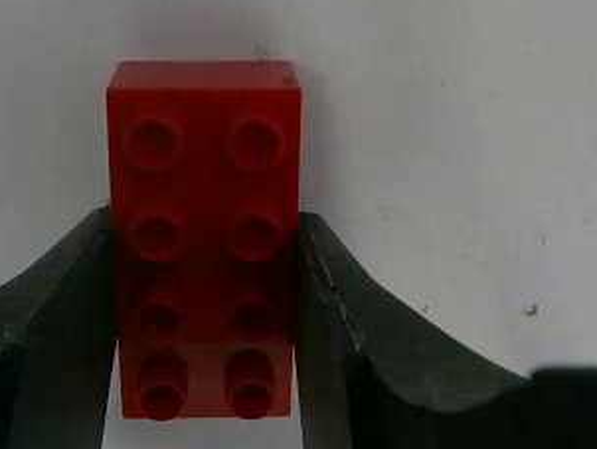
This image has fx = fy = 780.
Operator: What's the distance from my viewpoint to the red two-by-four lego at 202,175?
Robot: I'd say 12.6 centimeters.
Operator: depth from camera for the surface at 42,416
Robot: About 8.9 centimeters from the camera.
Operator: I want to know how far the surface at 499,360 is from the camera.
Robot: Maybe 17.1 centimeters.
